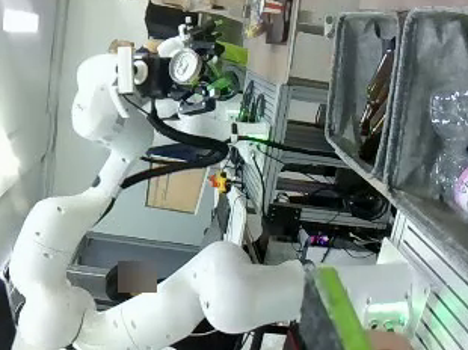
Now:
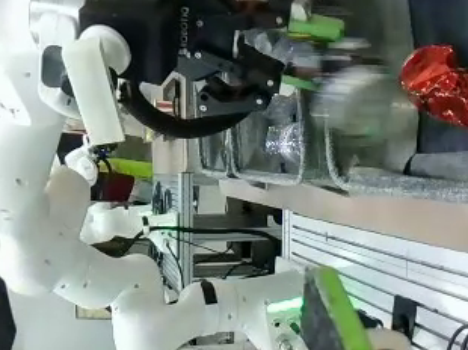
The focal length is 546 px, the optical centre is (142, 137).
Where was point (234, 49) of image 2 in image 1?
moved
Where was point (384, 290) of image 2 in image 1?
out of view
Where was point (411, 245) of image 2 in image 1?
out of view
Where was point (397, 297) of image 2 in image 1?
out of view
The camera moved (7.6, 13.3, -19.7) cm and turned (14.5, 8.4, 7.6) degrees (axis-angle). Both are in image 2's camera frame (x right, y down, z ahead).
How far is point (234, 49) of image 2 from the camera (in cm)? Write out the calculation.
Match in image 1: it moved, so can't triangulate
Estimated depth ≈ 38.9 cm
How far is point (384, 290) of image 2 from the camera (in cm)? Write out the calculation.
Match in image 1: out of view, so can't triangulate
Estimated depth ≈ 77.1 cm
